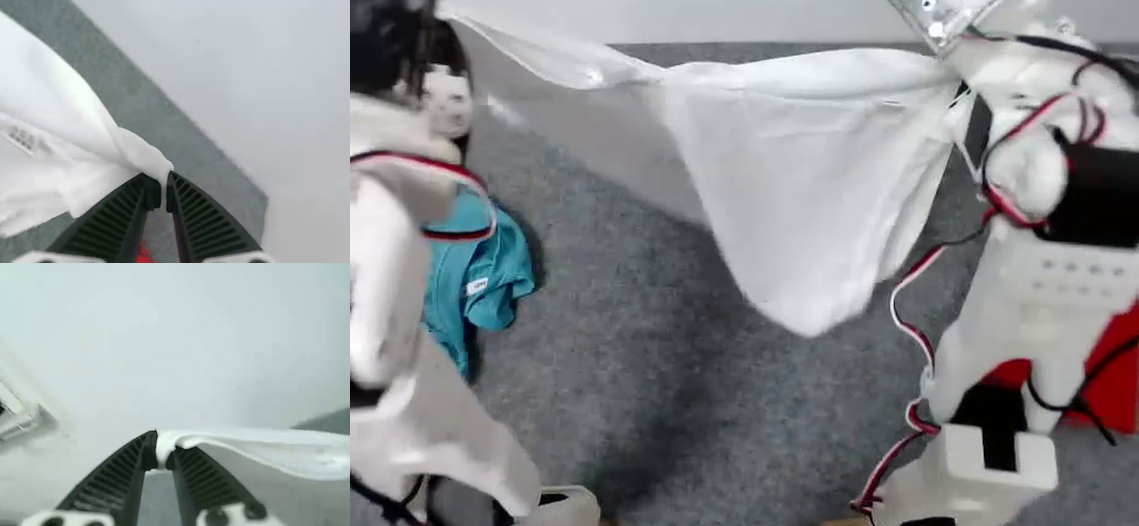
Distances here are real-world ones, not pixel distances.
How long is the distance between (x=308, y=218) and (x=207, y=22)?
441 millimetres

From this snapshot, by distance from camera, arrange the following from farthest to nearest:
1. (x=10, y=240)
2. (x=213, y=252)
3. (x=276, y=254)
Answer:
1. (x=276, y=254)
2. (x=10, y=240)
3. (x=213, y=252)

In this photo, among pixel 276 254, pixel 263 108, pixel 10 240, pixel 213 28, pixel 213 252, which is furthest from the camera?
pixel 276 254

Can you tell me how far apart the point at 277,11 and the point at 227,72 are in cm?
11.9

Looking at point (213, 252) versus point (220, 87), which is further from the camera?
point (220, 87)

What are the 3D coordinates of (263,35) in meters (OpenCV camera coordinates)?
(0.128, -0.137, 0.378)

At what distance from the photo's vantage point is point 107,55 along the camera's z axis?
45.2 cm

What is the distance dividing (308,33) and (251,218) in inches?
15.62

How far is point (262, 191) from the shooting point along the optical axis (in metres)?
0.629

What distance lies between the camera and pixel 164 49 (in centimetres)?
45.4

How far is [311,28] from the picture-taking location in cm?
34.9

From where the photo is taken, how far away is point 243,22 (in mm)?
377

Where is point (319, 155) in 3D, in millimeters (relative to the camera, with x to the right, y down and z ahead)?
(274, 45, 498)

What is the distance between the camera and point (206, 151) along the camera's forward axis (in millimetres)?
547

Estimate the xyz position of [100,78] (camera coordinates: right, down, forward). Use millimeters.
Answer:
(-120, -86, 431)

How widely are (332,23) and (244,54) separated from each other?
12.1 cm

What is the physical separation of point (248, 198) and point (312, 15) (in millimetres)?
393

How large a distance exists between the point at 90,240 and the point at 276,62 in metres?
0.387

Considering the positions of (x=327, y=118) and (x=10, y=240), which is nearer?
(x=10, y=240)

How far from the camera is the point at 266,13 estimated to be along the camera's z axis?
357 mm

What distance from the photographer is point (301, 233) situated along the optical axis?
1.778 ft

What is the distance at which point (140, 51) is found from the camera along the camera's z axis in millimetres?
474
